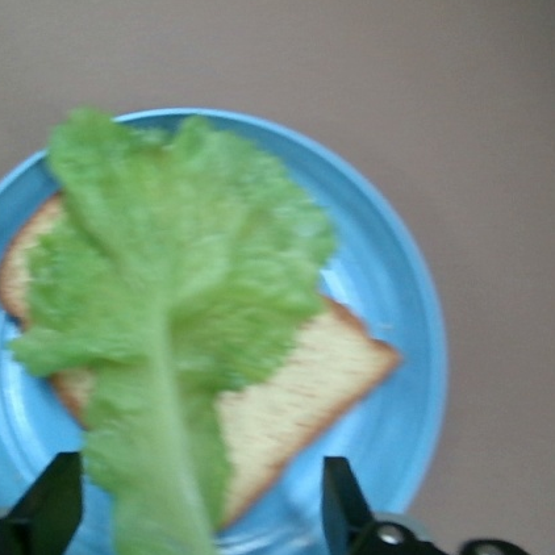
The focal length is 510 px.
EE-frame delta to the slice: 5.0 cm right / 2.6 cm up / 4.1 cm forward.
